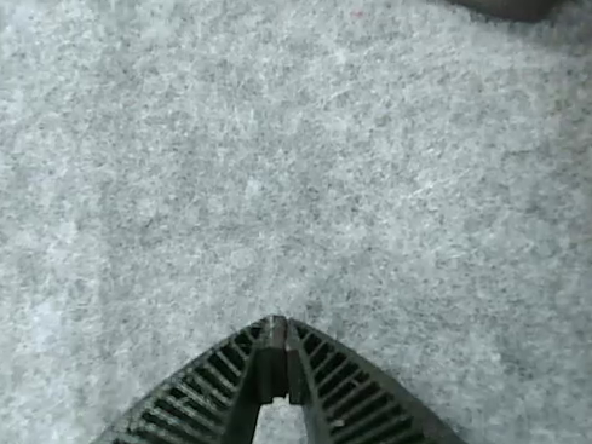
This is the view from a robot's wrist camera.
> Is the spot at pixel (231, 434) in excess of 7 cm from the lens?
yes
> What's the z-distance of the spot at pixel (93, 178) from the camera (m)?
0.145 m
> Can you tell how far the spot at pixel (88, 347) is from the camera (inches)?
5.5 in
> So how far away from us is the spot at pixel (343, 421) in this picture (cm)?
9.1 cm
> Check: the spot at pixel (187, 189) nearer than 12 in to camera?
yes
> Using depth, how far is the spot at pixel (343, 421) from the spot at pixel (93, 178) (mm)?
93 mm
